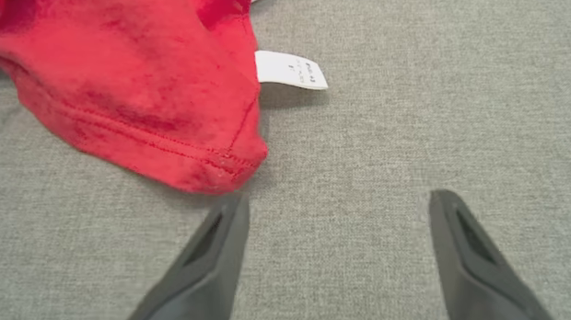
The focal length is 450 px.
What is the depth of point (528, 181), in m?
0.185
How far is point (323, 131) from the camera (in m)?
0.203
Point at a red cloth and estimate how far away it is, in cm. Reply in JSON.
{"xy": [103, 7], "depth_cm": 20.4}
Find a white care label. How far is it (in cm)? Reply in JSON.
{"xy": [287, 70], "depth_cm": 21.0}
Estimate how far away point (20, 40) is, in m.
0.215
